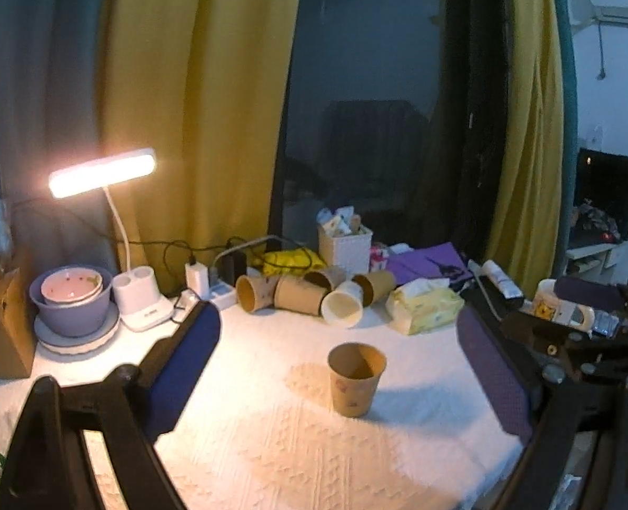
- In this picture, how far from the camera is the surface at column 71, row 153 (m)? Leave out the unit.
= 0.400
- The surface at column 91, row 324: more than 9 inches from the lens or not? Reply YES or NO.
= YES
